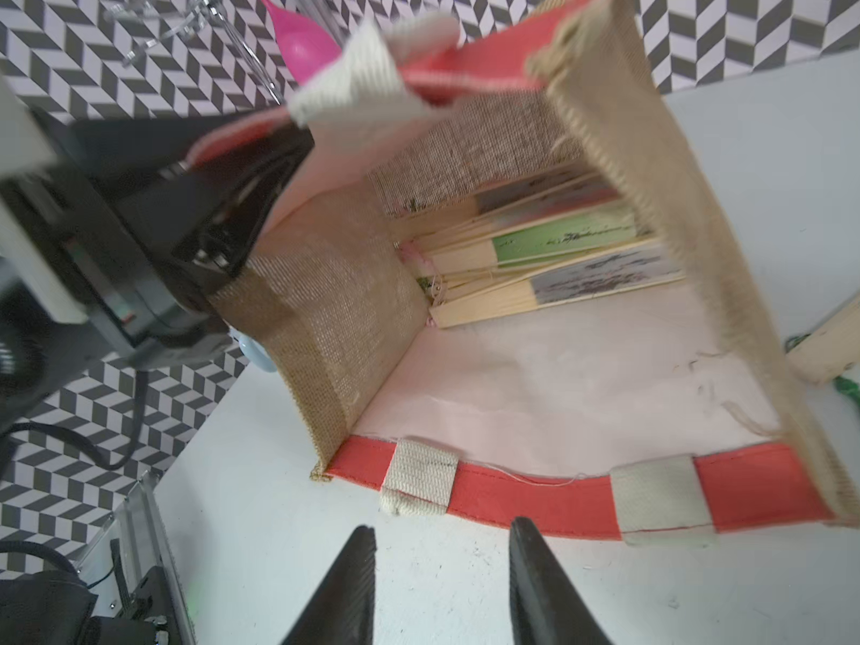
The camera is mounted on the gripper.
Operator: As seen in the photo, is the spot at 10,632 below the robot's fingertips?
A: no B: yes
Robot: B: yes
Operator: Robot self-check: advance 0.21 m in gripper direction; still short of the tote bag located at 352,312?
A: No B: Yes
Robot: A: No
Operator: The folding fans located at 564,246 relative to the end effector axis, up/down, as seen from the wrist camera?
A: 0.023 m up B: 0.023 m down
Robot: A: 0.023 m up
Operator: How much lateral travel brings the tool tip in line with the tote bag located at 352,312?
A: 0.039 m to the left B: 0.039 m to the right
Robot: A: 0.039 m to the left
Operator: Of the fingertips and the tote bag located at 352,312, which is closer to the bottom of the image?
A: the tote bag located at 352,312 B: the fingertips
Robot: B: the fingertips
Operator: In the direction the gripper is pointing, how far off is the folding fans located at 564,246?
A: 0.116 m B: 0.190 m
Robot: B: 0.190 m
